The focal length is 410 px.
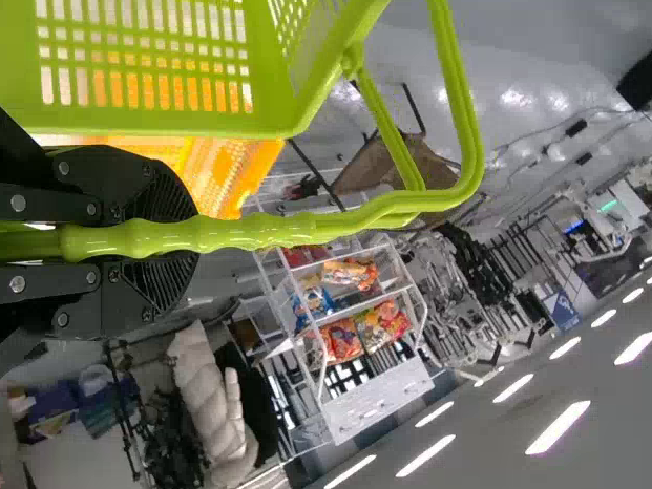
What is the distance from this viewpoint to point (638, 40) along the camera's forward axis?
3.08m

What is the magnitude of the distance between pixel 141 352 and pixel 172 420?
2.585 ft

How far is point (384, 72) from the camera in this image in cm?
206.3

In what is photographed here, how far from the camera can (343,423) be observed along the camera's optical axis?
6.495ft

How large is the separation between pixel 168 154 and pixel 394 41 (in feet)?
4.80

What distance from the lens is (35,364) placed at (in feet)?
10.62

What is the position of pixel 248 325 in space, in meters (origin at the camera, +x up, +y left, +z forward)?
(-0.875, 0.833, 4.439)

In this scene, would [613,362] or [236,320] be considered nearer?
[236,320]

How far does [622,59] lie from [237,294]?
381.2 centimetres

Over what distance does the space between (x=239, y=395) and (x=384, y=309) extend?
192.1cm

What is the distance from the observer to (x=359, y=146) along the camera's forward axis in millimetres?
2592

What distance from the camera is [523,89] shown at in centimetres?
293.2

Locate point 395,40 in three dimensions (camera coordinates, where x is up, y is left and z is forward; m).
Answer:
(0.947, -0.321, 1.895)

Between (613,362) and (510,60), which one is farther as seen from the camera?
(613,362)

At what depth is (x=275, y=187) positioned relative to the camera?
2345mm

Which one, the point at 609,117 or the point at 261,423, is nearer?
the point at 261,423

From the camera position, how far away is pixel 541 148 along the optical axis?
433.2cm
